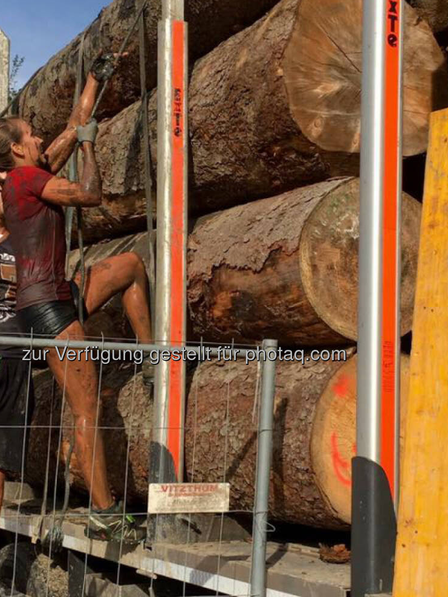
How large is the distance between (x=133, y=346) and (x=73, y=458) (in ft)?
6.48

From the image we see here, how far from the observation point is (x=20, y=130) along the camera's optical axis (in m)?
5.00

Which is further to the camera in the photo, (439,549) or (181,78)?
(181,78)

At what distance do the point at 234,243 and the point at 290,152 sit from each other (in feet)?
1.59

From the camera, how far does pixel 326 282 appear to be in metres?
4.22

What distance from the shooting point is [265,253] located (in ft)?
14.4

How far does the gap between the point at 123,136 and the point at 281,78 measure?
5.77ft

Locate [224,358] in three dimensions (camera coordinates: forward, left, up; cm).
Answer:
(420, 0, -24)

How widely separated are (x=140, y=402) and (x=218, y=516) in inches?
31.9

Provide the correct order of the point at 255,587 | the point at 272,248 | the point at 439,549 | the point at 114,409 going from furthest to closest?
the point at 114,409 → the point at 272,248 → the point at 255,587 → the point at 439,549

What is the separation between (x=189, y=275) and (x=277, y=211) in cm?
64

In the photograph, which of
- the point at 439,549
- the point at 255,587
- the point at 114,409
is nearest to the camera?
the point at 439,549

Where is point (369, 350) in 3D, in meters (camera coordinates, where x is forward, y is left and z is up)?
(3.52, -0.49, -0.17)

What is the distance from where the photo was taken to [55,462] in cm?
586

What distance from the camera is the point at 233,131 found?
4779 millimetres

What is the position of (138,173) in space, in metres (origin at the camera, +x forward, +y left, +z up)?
(5.72, 0.47, 0.69)

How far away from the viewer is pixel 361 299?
354 centimetres

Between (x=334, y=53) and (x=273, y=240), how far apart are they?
0.83 m

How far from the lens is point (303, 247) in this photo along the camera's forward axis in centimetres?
419

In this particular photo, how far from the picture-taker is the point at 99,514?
4692 mm

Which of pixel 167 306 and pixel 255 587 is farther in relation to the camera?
pixel 167 306

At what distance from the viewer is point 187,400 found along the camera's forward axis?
4.85 m

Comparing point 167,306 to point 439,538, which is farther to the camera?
point 167,306
